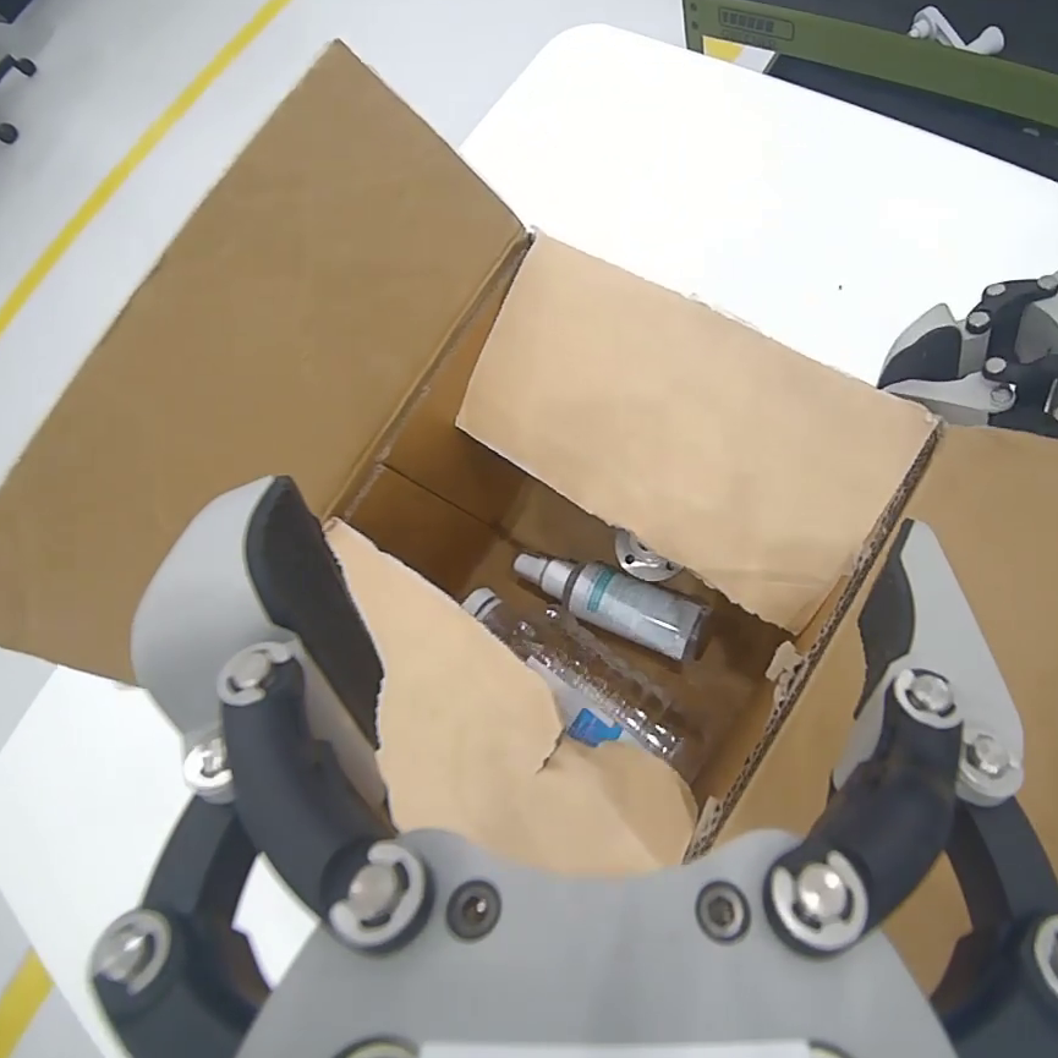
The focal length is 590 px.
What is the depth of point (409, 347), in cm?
30.0
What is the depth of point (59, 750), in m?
0.481
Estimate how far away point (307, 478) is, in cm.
29.2
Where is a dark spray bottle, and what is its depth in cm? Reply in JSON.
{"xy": [632, 609], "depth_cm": 38.0}
